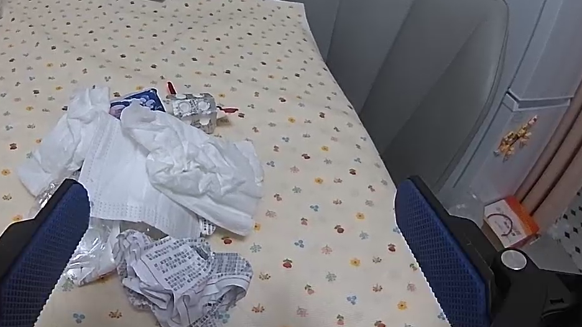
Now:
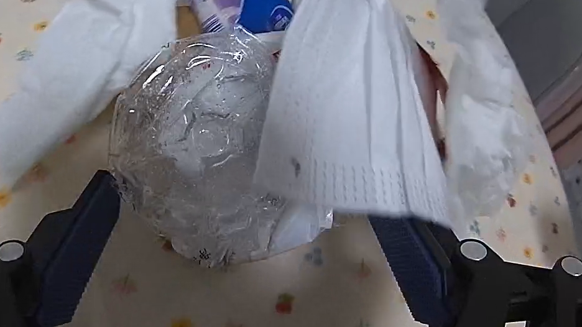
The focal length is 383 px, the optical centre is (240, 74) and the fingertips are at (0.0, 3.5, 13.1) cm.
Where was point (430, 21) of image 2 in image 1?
[290, 124]
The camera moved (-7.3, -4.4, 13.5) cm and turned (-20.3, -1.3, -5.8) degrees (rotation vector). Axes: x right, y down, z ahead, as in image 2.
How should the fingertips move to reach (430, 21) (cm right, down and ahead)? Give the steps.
In image 1: (290, 124)
Lens distortion: too large to triangulate
Estimated depth ~ 24.4 cm
Right of the camera ~ 13.4 cm
Down from the camera ~ -3.7 cm
From the fingertips = (right, down, depth) - fingertips = (13.4, -3.7, 24.4) - (0.0, 3.5, 13.1) = (13.4, -7.2, 11.3) cm
Between the fingers? no
